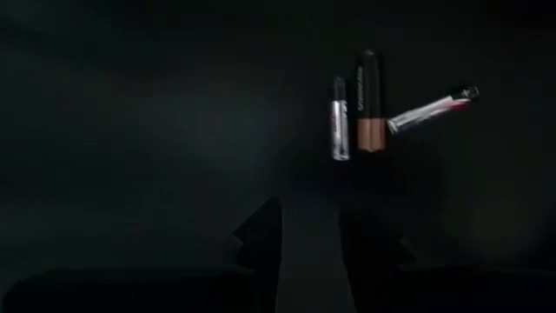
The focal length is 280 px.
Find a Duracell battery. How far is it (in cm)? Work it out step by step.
Pixel: (371, 122)
Endpoints: (369, 49), (371, 151)
Apparent size = √((371 - 369)² + (151 - 49)²) = 102 px
True size ≈ 5.5 cm
Depth = focal length × true size / apparent size = 280 × 5.5 / 102 = 15.1 cm
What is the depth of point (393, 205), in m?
0.158
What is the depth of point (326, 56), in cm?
15.8
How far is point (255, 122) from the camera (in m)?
0.172
